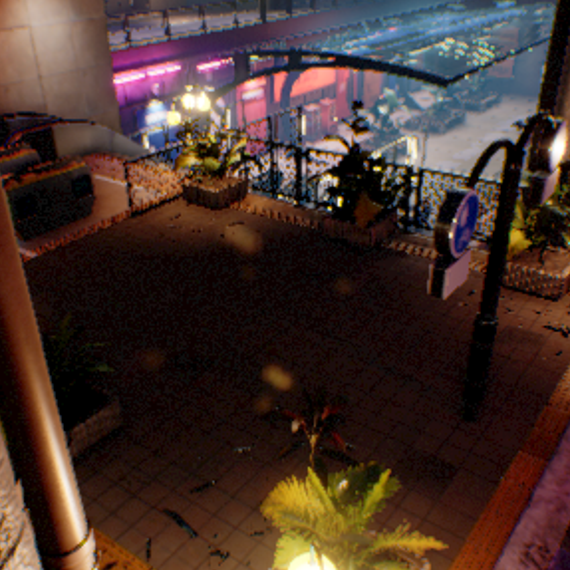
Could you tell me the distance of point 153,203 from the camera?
14.1 metres

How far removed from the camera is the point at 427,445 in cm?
717

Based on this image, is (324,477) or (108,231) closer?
(324,477)

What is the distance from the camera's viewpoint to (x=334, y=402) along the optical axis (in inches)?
205

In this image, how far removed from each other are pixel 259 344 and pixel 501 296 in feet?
13.2

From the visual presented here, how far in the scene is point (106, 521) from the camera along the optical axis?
620cm

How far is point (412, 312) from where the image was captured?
32.1 ft

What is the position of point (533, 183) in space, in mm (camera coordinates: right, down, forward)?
(2722, -1087, 7195)

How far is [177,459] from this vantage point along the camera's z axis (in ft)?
22.9

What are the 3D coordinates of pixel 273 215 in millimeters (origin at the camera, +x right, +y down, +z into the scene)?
(-278, -1397, 13339)

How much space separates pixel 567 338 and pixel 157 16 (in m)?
51.7

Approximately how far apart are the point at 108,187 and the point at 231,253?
16.2ft

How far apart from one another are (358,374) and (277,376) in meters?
1.08

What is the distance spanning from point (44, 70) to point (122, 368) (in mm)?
15305

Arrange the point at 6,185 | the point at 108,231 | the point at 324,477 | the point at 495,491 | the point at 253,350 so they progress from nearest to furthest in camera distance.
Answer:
the point at 324,477, the point at 495,491, the point at 253,350, the point at 6,185, the point at 108,231

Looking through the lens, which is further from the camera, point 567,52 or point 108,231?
point 108,231

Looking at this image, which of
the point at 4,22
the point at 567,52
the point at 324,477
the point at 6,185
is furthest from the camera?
the point at 4,22

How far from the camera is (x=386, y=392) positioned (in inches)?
317

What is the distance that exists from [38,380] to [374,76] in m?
47.3

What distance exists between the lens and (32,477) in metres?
2.40

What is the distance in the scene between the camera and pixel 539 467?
6.84 meters

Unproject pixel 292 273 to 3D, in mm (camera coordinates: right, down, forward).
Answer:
(113, -164, 11023)

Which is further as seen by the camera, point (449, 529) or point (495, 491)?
point (495, 491)
